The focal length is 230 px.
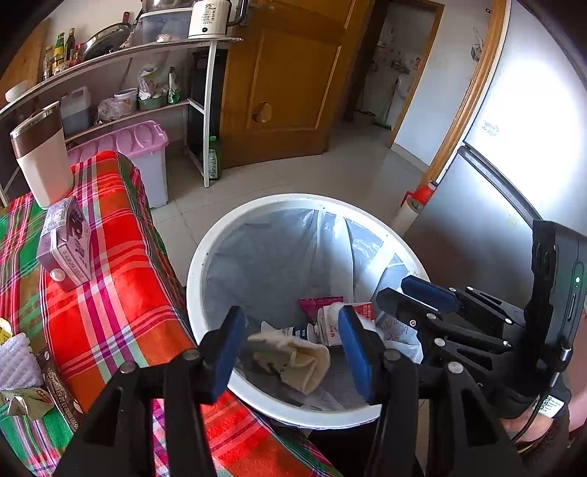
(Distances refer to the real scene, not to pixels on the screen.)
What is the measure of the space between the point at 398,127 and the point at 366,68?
3.084 ft

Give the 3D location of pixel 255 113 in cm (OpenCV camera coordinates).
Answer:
(-18.0, -72.5, 100.8)

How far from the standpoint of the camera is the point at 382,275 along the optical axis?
271mm

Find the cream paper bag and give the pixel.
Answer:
(294, 361)

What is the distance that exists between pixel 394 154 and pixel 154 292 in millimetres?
2526

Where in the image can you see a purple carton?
(66, 246)

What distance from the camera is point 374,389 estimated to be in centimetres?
6.1

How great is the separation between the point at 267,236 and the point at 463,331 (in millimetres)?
218

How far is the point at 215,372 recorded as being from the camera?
0.068 m

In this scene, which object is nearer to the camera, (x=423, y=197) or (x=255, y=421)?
(x=255, y=421)

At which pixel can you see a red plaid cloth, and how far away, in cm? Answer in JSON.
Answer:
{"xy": [110, 294], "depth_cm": 14.0}

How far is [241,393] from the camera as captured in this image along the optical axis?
4.81 inches

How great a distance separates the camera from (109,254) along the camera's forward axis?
0.161 meters

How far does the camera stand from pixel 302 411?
120 millimetres

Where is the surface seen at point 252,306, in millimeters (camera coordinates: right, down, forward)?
(-49, 71, 285)

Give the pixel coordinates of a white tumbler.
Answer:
(42,154)

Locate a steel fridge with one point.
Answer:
[488,206]

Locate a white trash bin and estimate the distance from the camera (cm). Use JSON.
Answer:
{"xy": [206, 253], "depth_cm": 18.5}

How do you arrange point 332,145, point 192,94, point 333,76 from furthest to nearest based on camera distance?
point 332,145 > point 333,76 > point 192,94

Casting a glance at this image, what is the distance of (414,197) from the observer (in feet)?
3.113

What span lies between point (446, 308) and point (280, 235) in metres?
0.198

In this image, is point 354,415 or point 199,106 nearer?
point 354,415

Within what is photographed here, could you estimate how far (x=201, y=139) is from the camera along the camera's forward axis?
979 millimetres
